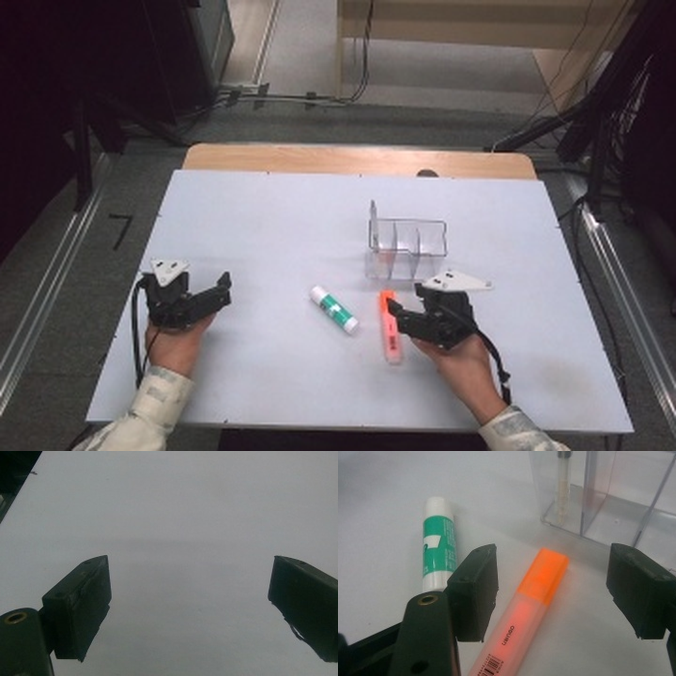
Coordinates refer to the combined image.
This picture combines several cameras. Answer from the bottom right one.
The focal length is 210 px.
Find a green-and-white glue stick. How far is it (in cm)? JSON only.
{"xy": [437, 541], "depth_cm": 16.2}
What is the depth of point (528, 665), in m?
0.131
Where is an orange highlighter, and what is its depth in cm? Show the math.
Location: (526, 609)
Endpoints: (507, 609), (538, 627)
Apparent size = √((538 − 507)² + (627 − 609)²) = 36 px
Actual size ≈ 2.3 cm
Depth = focal length × actual size / apparent size = 210 × 2.3 / 36 = 13.4 cm
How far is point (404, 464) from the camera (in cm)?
26.9
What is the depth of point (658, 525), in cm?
15.2
